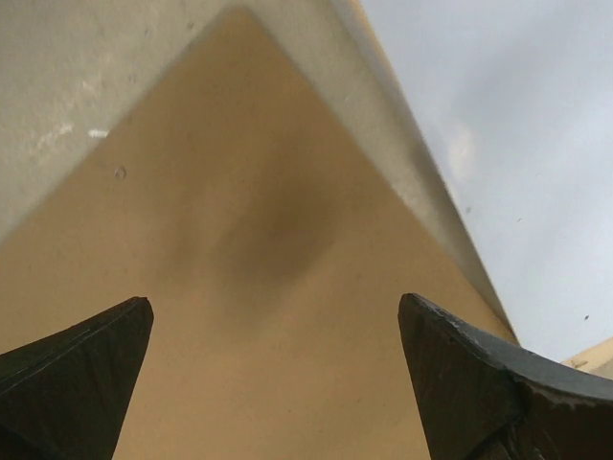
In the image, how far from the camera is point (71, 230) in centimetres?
18.3

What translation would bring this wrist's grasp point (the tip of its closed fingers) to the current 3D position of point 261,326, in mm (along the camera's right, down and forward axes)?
(-12, 22, 60)

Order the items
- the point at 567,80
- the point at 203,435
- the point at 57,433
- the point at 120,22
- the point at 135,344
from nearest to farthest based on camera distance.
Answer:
the point at 57,433
the point at 135,344
the point at 120,22
the point at 567,80
the point at 203,435

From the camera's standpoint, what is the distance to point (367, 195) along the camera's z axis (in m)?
0.190

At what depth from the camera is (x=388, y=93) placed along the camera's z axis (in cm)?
17.7

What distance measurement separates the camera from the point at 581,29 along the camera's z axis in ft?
0.575

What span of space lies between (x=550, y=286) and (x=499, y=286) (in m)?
0.028

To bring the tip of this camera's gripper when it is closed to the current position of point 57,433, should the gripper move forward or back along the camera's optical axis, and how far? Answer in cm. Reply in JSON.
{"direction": "back", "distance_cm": 6.1}

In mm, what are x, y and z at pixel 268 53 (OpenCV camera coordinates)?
(-16, -72, 167)

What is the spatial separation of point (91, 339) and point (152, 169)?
9.4 centimetres

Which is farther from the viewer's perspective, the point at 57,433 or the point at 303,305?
the point at 303,305

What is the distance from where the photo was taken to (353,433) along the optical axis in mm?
236

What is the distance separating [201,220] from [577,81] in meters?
0.177

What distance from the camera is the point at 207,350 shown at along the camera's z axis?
0.686ft

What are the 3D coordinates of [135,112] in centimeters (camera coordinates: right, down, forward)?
(-7.1, -4.9, 16.9)

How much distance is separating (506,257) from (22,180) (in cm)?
22.8

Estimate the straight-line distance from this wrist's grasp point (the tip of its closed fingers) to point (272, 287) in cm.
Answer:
5.3

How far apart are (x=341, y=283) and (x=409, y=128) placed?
0.259 feet

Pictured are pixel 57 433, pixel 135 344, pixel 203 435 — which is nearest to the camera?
pixel 57 433

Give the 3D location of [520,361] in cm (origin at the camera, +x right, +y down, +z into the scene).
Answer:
(4.4, 2.7, 8.6)

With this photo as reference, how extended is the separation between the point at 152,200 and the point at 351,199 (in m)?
0.089

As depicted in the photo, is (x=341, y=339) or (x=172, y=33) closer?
(x=172, y=33)

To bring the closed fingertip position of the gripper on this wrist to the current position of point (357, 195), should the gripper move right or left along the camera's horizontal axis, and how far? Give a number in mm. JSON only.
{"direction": "right", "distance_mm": 35}

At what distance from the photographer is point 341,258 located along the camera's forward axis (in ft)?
0.653

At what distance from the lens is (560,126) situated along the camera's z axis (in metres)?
0.188

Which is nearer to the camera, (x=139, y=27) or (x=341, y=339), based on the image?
(x=139, y=27)

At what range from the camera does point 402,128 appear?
18.2 centimetres
